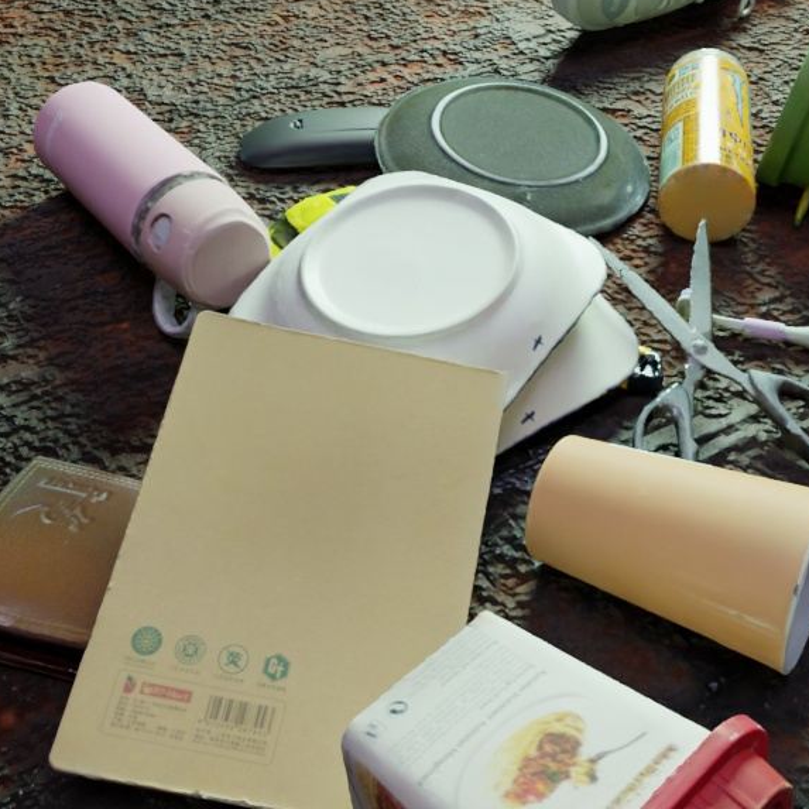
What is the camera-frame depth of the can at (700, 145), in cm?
82.0
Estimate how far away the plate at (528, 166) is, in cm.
82.5
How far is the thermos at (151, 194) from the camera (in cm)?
74.5
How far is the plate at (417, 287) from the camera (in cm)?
65.7
